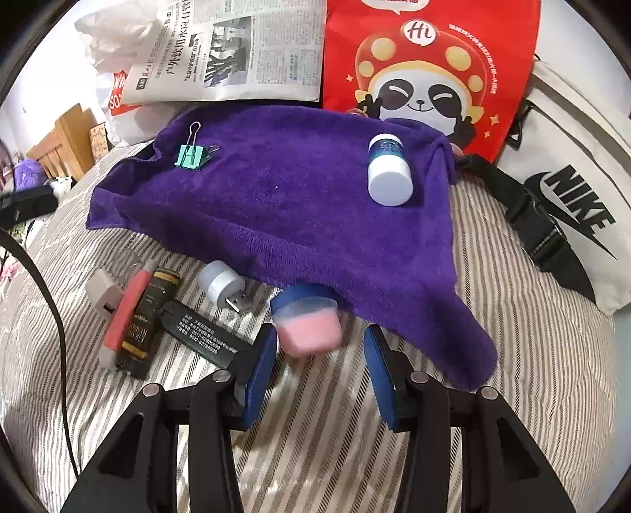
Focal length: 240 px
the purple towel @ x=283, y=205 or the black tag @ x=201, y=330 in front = The black tag
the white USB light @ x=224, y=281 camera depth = 12.8cm
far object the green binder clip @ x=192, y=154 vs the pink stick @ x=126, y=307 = The green binder clip
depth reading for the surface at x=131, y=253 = 16.4cm
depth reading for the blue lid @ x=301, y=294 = 12.1cm
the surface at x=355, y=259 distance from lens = 16.1cm
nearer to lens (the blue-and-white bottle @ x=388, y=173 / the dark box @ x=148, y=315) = The dark box
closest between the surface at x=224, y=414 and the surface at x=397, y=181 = The surface at x=224, y=414
